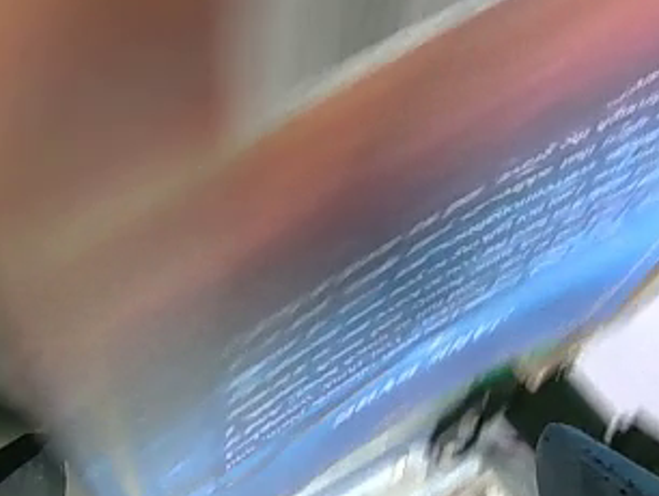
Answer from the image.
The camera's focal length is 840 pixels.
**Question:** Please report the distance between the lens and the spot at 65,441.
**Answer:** Approximately 122 mm

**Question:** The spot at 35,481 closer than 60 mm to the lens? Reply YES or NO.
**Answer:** NO

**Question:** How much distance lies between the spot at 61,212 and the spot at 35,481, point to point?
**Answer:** Approximately 66 mm

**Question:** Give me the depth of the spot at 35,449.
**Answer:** Approximately 128 mm

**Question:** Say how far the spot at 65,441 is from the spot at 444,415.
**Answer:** Approximately 412 mm

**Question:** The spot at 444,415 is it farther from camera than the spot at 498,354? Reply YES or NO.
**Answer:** YES

